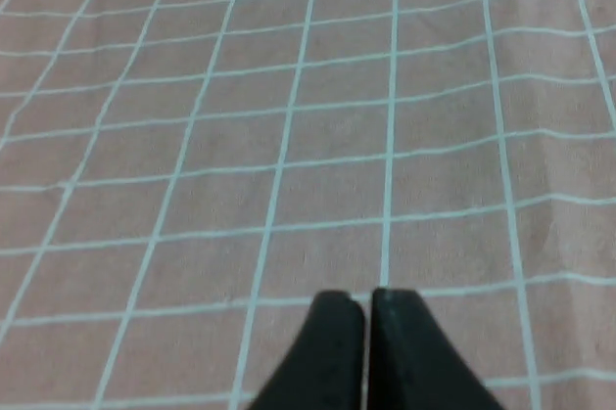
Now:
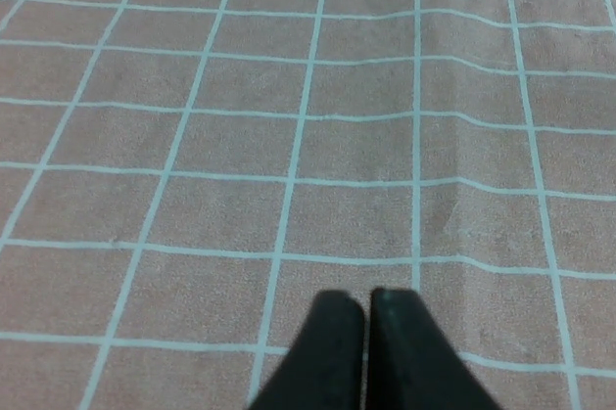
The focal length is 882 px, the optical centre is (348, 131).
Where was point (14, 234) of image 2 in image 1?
[137, 306]
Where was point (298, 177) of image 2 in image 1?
[393, 216]
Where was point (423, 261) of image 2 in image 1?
[527, 283]
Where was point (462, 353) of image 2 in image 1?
[578, 369]
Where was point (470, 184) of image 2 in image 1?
[564, 199]
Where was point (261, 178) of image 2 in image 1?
[358, 221]
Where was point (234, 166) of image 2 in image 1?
[332, 213]
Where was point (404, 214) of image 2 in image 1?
[503, 238]
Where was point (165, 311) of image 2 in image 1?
hidden
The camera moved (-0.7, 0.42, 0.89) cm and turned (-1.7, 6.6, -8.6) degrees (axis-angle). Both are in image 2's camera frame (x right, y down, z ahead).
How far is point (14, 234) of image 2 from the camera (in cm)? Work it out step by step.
Match in image 1: (137, 306)
Lens distortion: small
With the camera's turn undone = (137, 306) rotated by (1.7, -6.6, 8.6) degrees = (5, 243)
Disparity in x = 5 − 14 = -9 px, too small to triangulate
Estimated depth ≈ 30.7 cm
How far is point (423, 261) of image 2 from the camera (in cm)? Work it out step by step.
Match in image 1: (527, 283)
Lens distortion: small
With the camera's turn undone = (527, 283) rotated by (1.7, -6.6, 8.6) degrees = (401, 271)
Disparity in x = 401 − 423 = -22 px
Pixels from centre = 401 − 348 = 53 px
Depth = (focal length × move right − pixels from centre × move ahead) ÷ disparity = (882 × (-0.7) − 53 × 0.89) ÷ (-22) = (-617.4 − 47.17) ÷ (-22) = -664.57 ÷ (-22) = 30.2 cm
